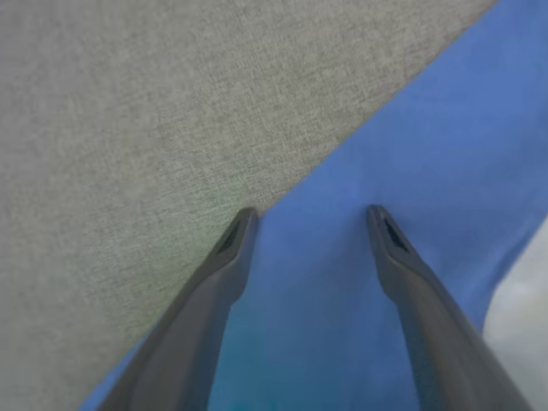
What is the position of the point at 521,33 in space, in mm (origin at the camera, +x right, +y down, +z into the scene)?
(88, -62, 87)

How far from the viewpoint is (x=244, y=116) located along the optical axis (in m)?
0.104

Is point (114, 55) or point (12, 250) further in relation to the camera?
point (12, 250)

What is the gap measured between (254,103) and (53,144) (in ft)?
0.263

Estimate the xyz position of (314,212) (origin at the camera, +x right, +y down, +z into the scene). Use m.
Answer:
(0.015, 0.003, 0.103)

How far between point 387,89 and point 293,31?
0.040 metres

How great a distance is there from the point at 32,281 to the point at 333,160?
0.135 m

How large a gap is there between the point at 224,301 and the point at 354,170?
6.3 cm

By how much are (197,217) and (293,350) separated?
0.066 meters

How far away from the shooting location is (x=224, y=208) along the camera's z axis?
4.31 inches

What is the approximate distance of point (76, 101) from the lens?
0.358 feet

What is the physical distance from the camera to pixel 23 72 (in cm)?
11.1

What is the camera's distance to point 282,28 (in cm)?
9.7

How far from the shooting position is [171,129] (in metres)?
0.106

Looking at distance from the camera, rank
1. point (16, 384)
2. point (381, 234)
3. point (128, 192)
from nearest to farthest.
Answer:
point (381, 234)
point (128, 192)
point (16, 384)

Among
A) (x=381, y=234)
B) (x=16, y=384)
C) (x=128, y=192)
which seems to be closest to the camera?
(x=381, y=234)

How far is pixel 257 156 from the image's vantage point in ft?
0.351

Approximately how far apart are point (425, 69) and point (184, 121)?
3.50 inches

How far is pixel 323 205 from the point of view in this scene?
10.4 centimetres

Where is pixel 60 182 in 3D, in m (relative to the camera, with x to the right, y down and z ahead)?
(-0.083, -0.009, 0.115)

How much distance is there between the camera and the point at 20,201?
0.396 feet

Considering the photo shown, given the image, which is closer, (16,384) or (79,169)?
(79,169)

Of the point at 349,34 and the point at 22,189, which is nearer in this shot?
the point at 349,34
